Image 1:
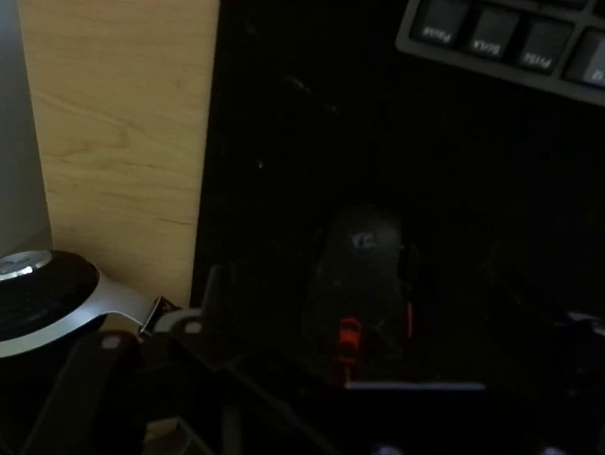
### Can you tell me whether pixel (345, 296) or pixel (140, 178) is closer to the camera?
Pixel (345, 296) is nearer.

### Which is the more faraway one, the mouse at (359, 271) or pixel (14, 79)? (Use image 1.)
It would be pixel (14, 79).

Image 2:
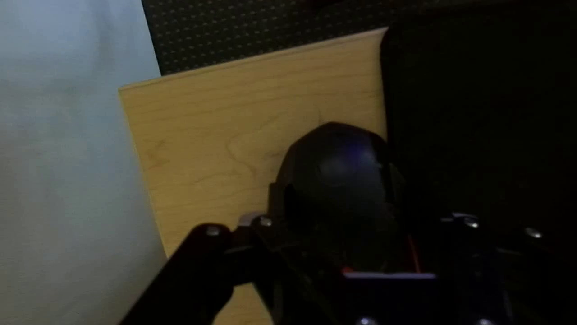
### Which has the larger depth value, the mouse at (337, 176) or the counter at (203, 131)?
Looks like the counter.

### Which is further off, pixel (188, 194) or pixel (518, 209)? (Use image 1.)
Pixel (188, 194), I'd say.

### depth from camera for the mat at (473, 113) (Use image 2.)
Close to 15.7 centimetres.

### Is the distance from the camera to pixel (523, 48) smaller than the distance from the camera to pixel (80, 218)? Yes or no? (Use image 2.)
yes

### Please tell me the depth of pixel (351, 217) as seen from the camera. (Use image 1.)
It's about 24.7 centimetres away.

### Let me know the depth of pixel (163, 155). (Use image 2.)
It's roughly 18.5 centimetres from the lens.

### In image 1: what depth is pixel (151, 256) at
The camera is 32.6 centimetres from pixel (151, 256).

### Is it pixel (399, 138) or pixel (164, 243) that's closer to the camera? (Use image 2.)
Pixel (399, 138) is closest.

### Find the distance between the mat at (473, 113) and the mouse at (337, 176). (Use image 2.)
That's roughly 7.3 centimetres.

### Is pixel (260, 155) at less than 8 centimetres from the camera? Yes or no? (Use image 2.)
no

